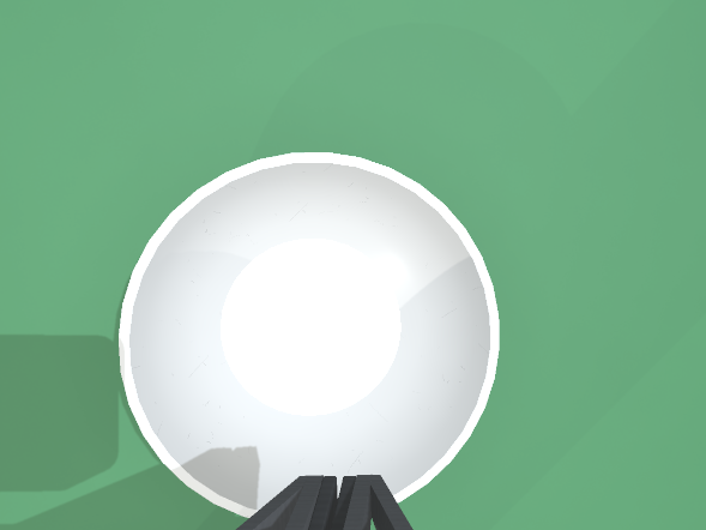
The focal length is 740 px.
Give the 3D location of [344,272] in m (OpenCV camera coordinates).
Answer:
(-0.003, 0.003, 0.253)

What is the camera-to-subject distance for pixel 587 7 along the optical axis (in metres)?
0.258

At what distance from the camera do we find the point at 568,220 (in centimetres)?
26.4

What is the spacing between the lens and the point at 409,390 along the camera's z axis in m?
0.252

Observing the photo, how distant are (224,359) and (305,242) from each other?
0.155 feet

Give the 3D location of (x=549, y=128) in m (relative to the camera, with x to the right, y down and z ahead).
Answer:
(0.070, -0.049, 0.260)

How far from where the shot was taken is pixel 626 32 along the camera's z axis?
26.0 centimetres

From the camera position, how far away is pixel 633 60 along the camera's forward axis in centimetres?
26.1

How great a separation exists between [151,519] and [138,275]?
0.093 metres

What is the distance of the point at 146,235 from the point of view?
0.816 feet

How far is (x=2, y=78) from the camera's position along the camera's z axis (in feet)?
0.788

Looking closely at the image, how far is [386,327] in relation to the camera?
0.256 m

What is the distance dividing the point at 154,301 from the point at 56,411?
5.8 centimetres

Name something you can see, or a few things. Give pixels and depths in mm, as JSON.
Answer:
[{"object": "bowl", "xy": [308, 331], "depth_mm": 253}]

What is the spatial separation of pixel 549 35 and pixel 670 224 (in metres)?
0.083
